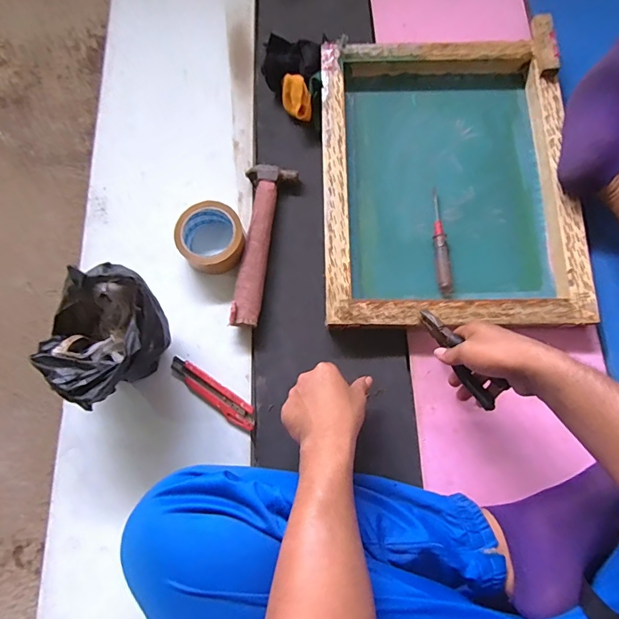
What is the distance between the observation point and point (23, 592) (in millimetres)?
568

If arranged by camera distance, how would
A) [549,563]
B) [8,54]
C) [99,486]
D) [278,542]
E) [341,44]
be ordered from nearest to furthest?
[278,542]
[549,563]
[99,486]
[341,44]
[8,54]

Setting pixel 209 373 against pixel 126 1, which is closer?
pixel 209 373

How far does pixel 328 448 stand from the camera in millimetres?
443

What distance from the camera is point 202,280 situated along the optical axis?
2.104 ft

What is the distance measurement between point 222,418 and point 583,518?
1.518ft

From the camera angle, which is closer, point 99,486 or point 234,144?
point 99,486

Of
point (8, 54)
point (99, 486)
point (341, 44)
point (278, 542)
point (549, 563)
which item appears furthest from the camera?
point (8, 54)

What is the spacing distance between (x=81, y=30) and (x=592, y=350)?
1.00 meters

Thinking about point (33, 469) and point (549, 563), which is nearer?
point (549, 563)

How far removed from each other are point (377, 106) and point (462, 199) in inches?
8.23

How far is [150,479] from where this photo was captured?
0.60 metres

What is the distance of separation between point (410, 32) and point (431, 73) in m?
0.10

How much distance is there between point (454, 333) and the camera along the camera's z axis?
0.54 meters

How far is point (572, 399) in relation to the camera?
0.40m

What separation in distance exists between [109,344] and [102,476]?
0.20 m

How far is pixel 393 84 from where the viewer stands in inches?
27.99

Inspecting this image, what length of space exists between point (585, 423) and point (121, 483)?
0.58m

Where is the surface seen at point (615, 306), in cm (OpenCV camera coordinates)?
(44.6, -0.5, 62.2)

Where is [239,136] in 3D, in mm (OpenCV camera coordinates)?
(-115, -284, 700)

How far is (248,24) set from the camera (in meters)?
0.74

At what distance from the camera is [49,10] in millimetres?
787

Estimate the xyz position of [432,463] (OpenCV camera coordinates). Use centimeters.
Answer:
(16.6, 20.8, 57.7)
